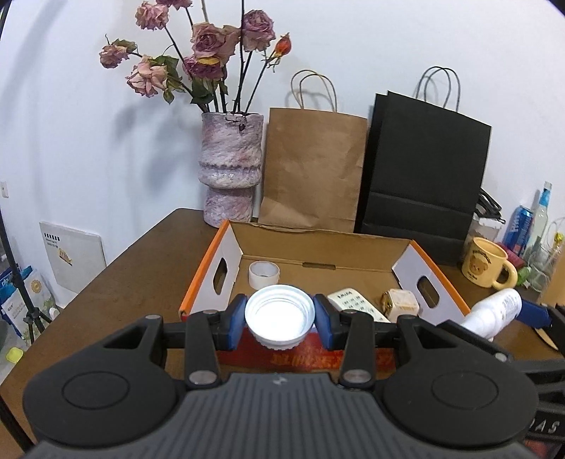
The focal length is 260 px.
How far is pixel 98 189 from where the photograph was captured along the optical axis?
66.5 centimetres

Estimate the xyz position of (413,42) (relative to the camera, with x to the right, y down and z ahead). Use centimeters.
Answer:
(29.5, -43.2, 41.3)

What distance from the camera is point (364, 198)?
0.502 metres

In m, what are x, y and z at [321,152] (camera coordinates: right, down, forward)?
(0.078, -0.165, 0.499)

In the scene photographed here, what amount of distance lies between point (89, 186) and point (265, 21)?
0.712m

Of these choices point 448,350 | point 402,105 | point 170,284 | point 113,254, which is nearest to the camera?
point 448,350

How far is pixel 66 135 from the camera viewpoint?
59.8 cm

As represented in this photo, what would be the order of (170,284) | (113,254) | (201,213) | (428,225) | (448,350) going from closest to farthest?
(448,350)
(170,284)
(428,225)
(201,213)
(113,254)

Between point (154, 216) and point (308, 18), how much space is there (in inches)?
25.30

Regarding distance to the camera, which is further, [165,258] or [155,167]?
[155,167]

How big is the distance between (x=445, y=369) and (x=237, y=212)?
1.647ft

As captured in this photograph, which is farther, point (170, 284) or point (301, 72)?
point (301, 72)

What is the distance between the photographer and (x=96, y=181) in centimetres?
65.5

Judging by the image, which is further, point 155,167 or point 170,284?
point 155,167

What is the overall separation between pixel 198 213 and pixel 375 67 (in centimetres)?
52.4

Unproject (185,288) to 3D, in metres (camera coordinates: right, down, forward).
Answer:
(-0.137, 0.075, 0.357)

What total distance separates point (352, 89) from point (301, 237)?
0.342m

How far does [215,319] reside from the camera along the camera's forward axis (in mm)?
107

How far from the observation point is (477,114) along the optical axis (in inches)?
17.94

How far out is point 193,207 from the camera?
0.653 metres

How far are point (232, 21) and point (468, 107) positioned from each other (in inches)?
22.96

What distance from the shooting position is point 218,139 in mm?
449

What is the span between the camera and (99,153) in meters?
0.617
